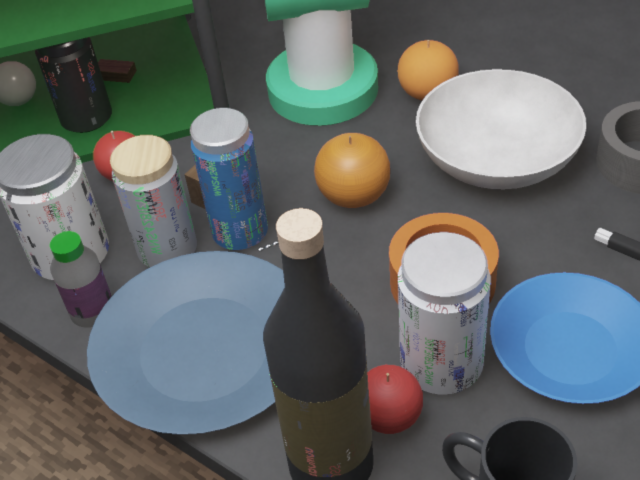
1. Does the jar seen at column 229, row 178 lie beyond 20 inches of the camera? Answer yes or no.
Yes
2. Let me know the depth of the bottle seen at column 78, row 278. A rough figure will do. Say it as you would aloud.
Thirty-six inches
3. Compare the spot at column 109, row 235 with the spot at column 22, row 185: which one is closer to the camera?
The spot at column 22, row 185
4. What is the depth value of the spot at column 17, row 102? A rough figure will do. Say it as you would aloud.
Forty-seven inches
